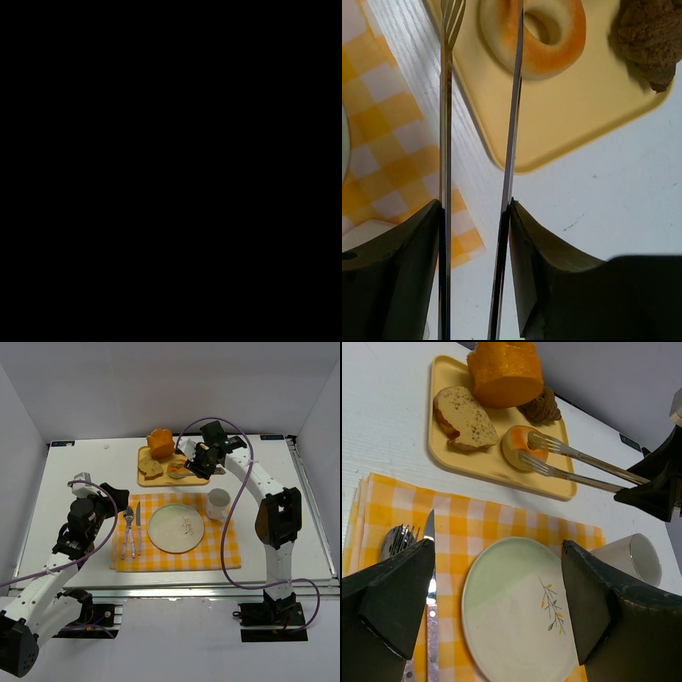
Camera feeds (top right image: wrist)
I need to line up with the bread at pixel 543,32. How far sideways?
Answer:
5.3 cm right
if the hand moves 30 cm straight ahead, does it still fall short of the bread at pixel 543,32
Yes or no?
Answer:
no
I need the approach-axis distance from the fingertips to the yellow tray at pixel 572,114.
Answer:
roughly 15.1 cm
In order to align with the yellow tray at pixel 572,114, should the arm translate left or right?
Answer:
right
